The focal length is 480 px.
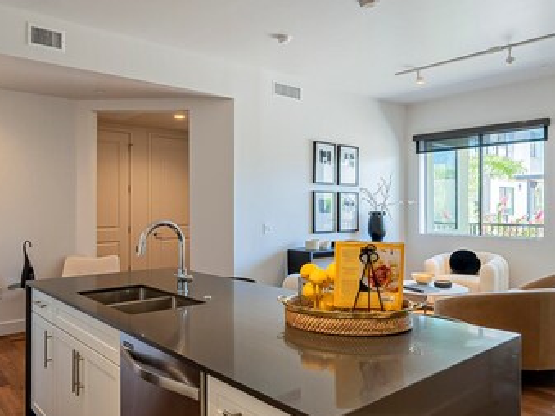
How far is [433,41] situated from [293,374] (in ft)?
13.6

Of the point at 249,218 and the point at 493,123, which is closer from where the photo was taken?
the point at 249,218

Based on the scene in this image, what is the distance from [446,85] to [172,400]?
19.3 ft

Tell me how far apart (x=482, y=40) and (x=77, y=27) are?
12.0 feet

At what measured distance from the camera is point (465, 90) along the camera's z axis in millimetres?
6587

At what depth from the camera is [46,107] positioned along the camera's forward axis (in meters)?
5.05

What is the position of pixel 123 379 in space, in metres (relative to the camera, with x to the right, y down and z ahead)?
(-0.57, 0.64, 1.80)

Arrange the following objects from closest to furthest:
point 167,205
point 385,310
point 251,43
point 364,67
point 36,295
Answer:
point 385,310
point 36,295
point 251,43
point 364,67
point 167,205

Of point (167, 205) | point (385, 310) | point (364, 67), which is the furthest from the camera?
point (167, 205)

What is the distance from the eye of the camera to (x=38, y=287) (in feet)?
8.85

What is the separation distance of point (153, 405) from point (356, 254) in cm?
85

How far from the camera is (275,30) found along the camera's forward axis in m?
4.29

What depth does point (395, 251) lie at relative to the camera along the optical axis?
1673mm

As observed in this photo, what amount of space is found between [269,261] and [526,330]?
2959 millimetres

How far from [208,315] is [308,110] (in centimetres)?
446

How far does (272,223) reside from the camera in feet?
18.6

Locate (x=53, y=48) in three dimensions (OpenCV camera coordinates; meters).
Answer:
(-1.84, -1.31, 3.96)

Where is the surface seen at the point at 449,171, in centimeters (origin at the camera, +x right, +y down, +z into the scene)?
(251, -54, 706)

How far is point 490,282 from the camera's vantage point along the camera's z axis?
17.2 ft

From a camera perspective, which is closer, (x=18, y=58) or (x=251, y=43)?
(x=18, y=58)

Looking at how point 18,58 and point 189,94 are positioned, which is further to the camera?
point 189,94

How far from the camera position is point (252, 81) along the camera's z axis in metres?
5.42

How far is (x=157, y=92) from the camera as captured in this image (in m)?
4.95
